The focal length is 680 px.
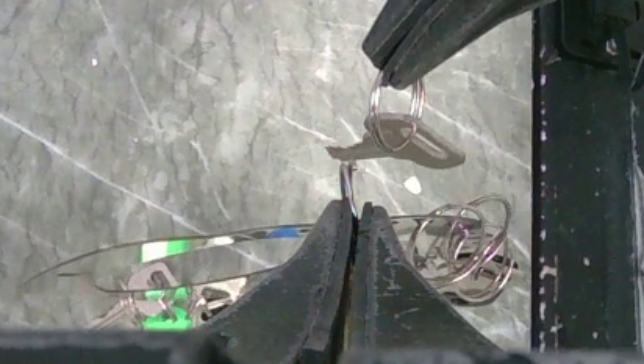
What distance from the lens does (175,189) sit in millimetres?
351

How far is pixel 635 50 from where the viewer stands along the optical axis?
420 mm

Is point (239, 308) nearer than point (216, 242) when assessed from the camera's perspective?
Yes

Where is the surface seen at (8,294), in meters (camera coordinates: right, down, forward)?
(-0.141, 0.051, 0.325)

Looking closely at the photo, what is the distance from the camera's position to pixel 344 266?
0.11 m

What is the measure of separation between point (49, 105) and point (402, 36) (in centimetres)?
26.5

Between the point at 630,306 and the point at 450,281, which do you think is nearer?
the point at 450,281

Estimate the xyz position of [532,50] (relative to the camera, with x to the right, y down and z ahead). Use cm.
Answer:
(13.4, -8.4, 41.5)

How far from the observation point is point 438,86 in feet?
1.29

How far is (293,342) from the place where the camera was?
0.08m

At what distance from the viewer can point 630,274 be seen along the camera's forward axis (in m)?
0.38

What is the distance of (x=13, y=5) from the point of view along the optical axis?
36.4 cm

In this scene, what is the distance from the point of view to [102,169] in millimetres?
348

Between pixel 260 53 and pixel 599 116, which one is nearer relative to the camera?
pixel 260 53

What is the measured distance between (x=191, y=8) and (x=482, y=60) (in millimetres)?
174

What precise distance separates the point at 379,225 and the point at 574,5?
0.35 meters

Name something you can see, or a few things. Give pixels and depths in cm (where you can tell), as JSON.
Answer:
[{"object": "black base rail", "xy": [604, 183], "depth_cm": 39.4}, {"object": "green-headed key", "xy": [166, 292], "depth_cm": 33.6}, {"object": "small silver ring", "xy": [347, 186]}, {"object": "silver key", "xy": [400, 142]}]

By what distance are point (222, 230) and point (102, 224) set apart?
5.7 cm
